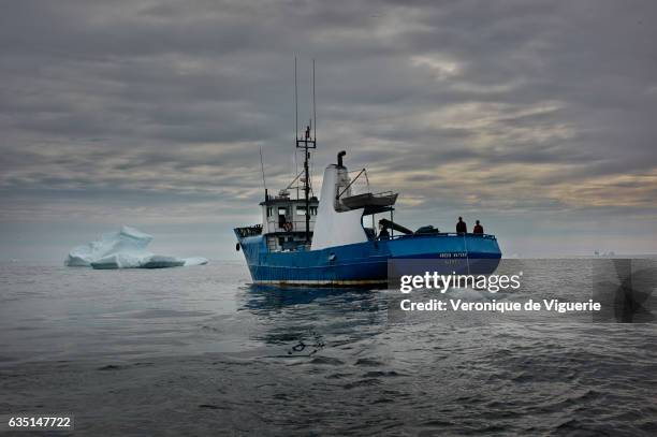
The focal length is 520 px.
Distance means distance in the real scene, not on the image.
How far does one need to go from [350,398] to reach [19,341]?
14.2 m

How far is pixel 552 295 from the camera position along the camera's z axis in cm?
3148

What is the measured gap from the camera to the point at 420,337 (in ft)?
50.1

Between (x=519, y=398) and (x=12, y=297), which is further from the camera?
(x=12, y=297)

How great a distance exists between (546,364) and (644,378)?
1870mm

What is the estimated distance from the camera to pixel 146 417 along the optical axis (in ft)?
27.4

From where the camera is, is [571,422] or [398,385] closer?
[571,422]

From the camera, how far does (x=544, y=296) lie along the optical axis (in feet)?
99.1

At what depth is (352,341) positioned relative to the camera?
1505cm

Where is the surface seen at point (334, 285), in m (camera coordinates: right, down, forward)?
(0.39, 4.38, 34.16)

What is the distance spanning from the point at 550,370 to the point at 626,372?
1.46 m

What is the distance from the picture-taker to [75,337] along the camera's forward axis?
18422 mm

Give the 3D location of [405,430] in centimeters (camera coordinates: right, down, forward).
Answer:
(109, 301, 740)

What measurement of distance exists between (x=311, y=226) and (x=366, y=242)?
1309 cm

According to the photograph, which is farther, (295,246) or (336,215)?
(295,246)

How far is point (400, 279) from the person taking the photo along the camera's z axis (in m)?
32.9

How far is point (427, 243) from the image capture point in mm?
31000

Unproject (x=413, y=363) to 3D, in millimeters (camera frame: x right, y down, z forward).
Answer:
(1938, 3291, 11789)

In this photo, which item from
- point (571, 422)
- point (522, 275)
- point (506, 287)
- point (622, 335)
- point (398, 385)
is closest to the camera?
point (571, 422)

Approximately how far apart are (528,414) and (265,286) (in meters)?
38.1

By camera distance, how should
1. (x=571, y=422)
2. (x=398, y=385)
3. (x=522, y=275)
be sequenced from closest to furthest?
1. (x=571, y=422)
2. (x=398, y=385)
3. (x=522, y=275)

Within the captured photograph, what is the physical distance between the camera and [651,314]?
2097 cm

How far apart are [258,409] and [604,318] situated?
15868mm
